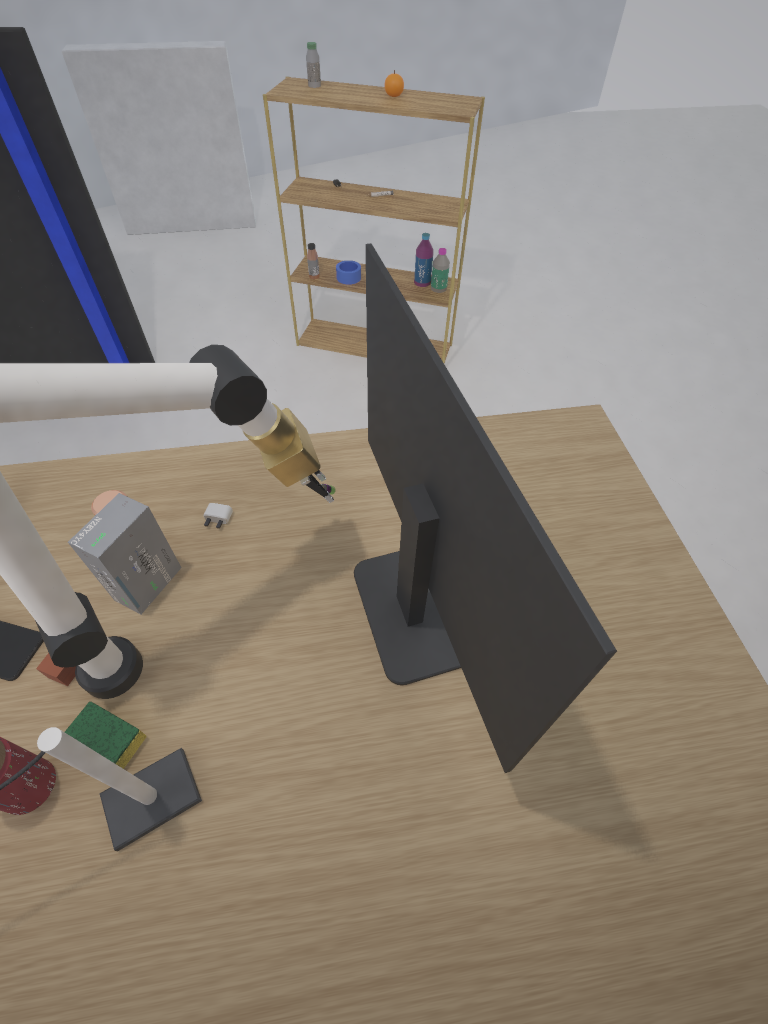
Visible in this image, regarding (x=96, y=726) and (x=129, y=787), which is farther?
(x=96, y=726)

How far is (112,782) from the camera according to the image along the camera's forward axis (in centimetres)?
57.7

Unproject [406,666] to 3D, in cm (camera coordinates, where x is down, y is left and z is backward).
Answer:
(22.7, -3.3, -79.4)

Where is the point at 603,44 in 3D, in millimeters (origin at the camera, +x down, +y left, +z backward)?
(-3614, -1697, -4178)

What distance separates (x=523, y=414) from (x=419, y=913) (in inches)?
34.80

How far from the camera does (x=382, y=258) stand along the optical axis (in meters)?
2.968

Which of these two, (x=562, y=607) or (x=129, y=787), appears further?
(x=129, y=787)

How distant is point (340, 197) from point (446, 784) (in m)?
1.996

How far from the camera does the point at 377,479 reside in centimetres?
102.7

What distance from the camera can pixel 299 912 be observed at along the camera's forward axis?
62.4 cm

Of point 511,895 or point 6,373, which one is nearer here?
point 6,373

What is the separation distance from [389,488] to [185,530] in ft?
1.235

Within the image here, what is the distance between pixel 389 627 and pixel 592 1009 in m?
0.485

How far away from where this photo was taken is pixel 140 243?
303.3 cm

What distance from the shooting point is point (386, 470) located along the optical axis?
0.844 meters

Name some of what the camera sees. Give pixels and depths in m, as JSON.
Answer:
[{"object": "monitor", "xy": [464, 547], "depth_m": 0.566}, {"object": "sponge", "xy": [106, 734], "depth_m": 0.707}]

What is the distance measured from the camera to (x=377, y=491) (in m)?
1.009

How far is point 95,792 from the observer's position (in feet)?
2.287
